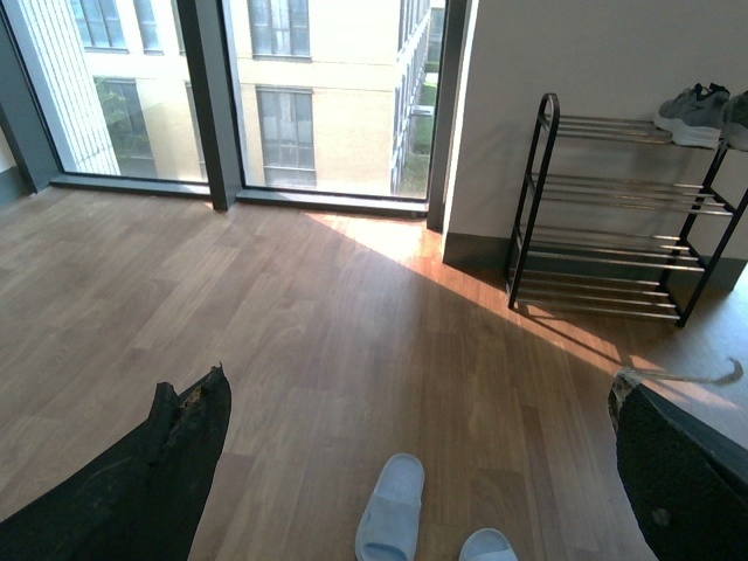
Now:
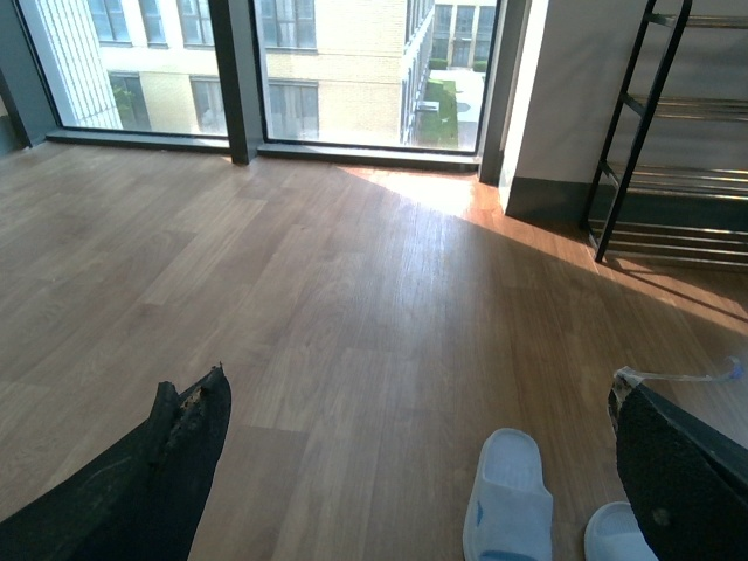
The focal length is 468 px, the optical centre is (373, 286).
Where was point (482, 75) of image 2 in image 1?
hidden
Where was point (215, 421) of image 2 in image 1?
on the gripper
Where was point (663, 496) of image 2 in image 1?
on the gripper
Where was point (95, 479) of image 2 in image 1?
on the gripper
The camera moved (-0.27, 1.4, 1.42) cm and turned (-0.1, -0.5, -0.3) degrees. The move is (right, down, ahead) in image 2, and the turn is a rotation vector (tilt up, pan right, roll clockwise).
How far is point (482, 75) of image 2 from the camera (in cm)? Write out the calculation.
Same point in image 1: hidden, so can't triangulate
Depth ≈ 153.5 cm
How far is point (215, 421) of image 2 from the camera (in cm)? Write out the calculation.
Same point in image 1: it moves with the camera, so can't triangulate
Depth ≈ 9.0 cm
